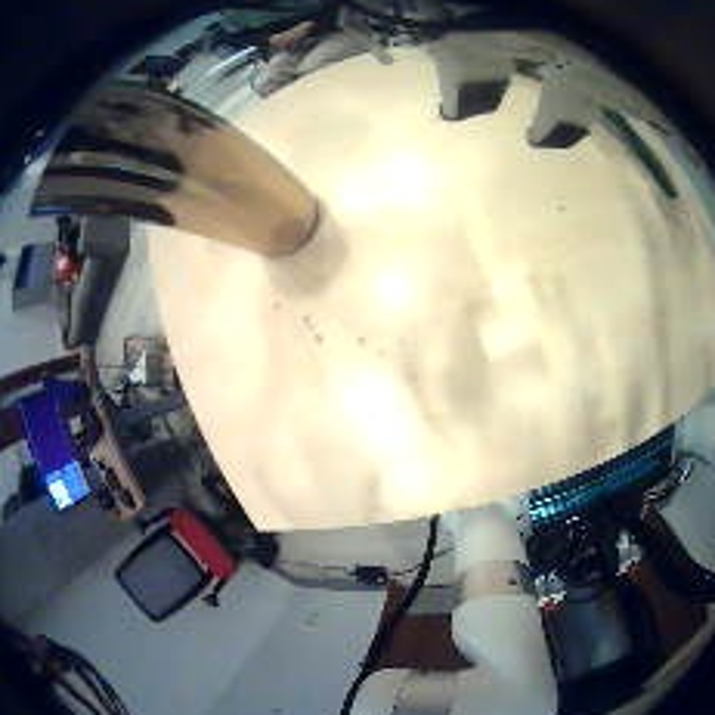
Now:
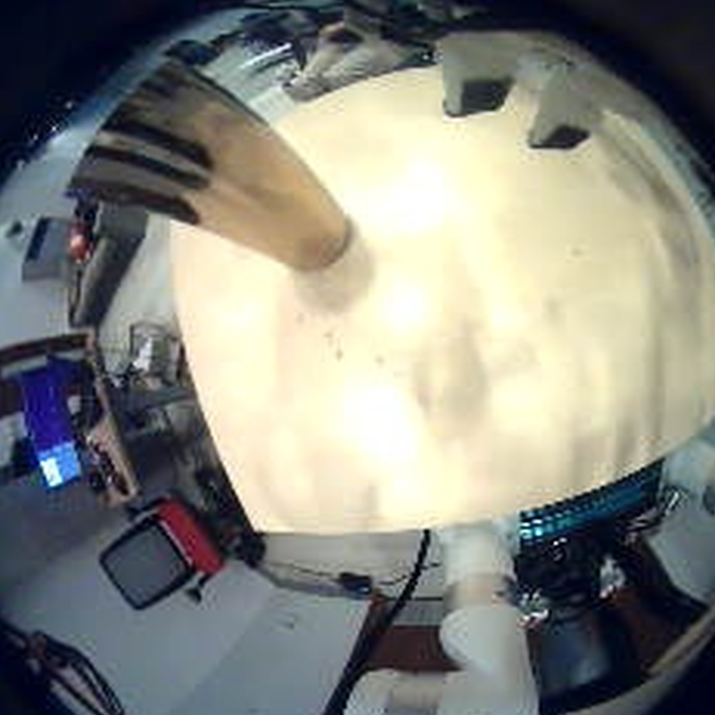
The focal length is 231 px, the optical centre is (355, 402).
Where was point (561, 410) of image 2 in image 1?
[563, 379]
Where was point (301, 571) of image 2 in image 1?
[317, 567]
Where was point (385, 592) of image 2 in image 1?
[399, 583]
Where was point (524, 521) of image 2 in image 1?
[536, 499]
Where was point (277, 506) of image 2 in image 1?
[277, 504]
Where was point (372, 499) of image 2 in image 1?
[374, 490]
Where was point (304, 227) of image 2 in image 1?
[274, 213]
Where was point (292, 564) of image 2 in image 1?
[306, 561]
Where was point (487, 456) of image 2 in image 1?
[487, 434]
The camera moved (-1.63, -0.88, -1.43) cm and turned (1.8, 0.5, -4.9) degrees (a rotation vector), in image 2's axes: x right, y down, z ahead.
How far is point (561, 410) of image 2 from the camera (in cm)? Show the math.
In image 1: (563, 379)
Lens distortion: too large to triangulate
Depth by eye ~ 21.8 cm
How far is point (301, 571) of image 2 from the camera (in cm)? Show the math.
In image 1: (317, 567)
Lens distortion: too large to triangulate
Depth by eye ~ 149.9 cm
